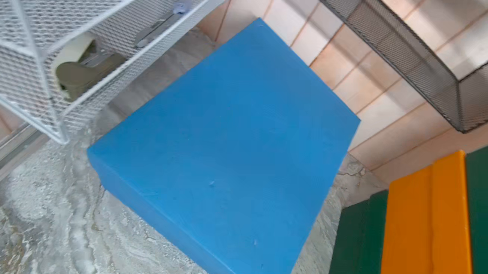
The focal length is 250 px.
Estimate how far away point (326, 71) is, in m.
0.493
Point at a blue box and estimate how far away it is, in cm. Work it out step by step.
Position in the image: (221, 162)
Edge pixels: (167, 88), (310, 230)
Span in pixels = √((310 - 167)² + (230 - 88)²) = 202 px
Real span ≈ 24.5 cm
Depth = focal length × real span / span in pixels = 250 × 24.5 / 202 = 30.3 cm
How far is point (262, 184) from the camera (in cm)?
32.0
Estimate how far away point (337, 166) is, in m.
0.389
